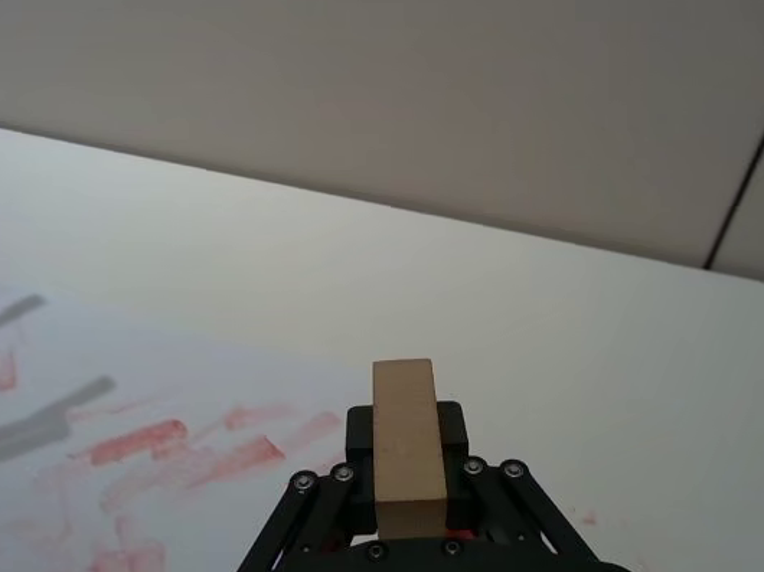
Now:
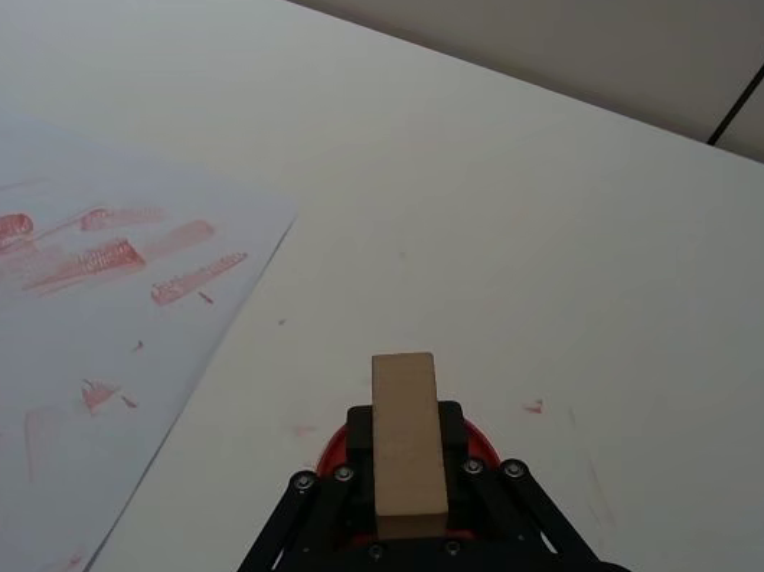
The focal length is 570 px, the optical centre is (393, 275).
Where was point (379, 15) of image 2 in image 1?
[397, 201]
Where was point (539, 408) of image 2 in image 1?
[585, 525]
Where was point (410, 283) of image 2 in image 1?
hidden
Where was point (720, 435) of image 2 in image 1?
[754, 535]
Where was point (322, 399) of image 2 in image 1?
hidden
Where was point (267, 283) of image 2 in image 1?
hidden
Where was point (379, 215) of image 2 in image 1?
hidden
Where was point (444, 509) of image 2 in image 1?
on the gripper
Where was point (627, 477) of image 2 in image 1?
out of view
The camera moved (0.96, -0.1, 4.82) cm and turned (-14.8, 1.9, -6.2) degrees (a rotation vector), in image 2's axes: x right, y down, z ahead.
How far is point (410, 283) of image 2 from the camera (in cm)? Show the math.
Same point in image 1: hidden, so can't triangulate
Estimated depth: about 24.3 cm
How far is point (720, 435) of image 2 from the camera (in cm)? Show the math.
Same point in image 1: (754, 535)
Lens distortion: small
Without the rotation = (754, 535) rotated by (14.8, -1.9, 6.2) degrees = (680, 401)
Parallax in x = 680 - 720 = -40 px
Pixels from centre = 680 - 393 = 287 px
Depth = (focal length * move right - pixels from centre * move ahead) / parallax = (570 * 0.96 - 287 * 4.82) / (-40) = (547.2 - 1383.34) / (-40) = -836.14 / (-40) = 20.9 cm
